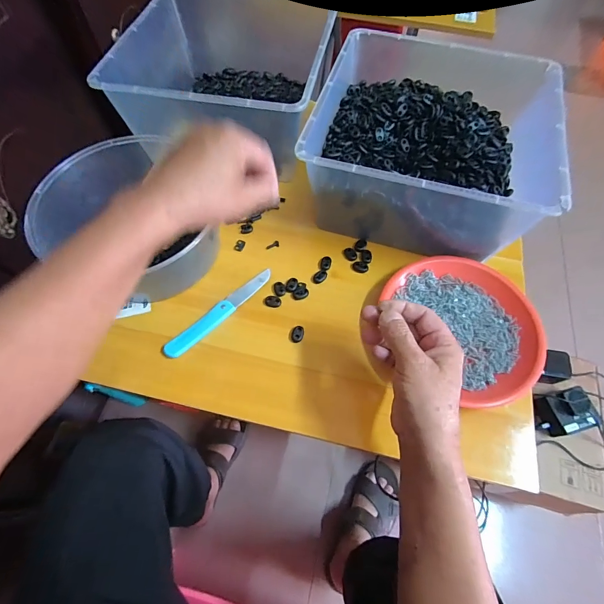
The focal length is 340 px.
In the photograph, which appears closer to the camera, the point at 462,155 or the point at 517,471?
the point at 517,471

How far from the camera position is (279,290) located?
465 mm

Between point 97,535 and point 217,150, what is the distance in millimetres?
382

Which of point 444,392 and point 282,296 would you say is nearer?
point 444,392

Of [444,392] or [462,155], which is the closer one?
[444,392]

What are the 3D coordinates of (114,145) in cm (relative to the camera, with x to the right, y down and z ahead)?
(-26.0, -21.6, 47.6)

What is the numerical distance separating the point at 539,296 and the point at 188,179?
122.6 centimetres

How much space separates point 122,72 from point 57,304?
43.9cm

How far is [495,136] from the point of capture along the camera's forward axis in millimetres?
497

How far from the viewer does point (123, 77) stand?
0.51m

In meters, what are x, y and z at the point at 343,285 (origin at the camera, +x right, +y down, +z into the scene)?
(0.057, -0.022, 0.471)

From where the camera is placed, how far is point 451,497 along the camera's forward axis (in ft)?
0.87

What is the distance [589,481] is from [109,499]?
0.75 metres

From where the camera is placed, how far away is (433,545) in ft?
0.89

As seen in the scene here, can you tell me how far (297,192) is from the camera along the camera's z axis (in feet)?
1.81

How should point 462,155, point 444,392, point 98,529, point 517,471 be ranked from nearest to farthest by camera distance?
point 444,392 < point 98,529 < point 517,471 < point 462,155

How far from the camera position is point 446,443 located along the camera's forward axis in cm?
27.1

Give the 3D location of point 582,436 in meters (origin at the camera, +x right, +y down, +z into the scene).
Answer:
(0.512, 0.246, 0.628)

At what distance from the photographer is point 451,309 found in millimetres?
438

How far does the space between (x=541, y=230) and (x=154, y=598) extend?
1360mm

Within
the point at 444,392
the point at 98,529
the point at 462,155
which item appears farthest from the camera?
the point at 462,155

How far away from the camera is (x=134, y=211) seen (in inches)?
9.89

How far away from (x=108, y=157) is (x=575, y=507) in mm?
991
